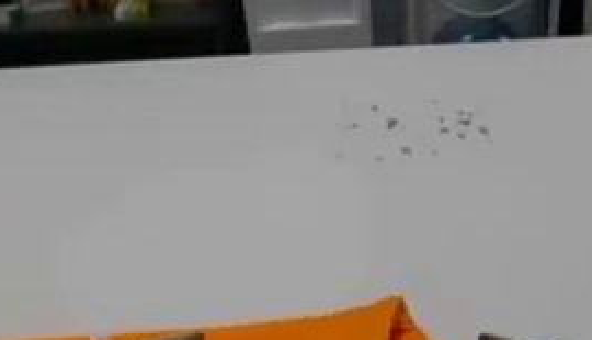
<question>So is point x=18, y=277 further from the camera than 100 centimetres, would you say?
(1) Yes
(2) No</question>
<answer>2</answer>
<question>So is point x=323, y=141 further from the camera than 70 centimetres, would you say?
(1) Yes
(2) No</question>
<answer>2</answer>
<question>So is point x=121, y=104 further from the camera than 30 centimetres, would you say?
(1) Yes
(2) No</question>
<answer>1</answer>
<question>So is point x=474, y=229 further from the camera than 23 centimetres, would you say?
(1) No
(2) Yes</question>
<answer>2</answer>
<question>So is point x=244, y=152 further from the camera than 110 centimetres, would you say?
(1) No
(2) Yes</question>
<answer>1</answer>
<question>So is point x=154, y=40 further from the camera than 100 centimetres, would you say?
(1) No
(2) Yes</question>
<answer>2</answer>
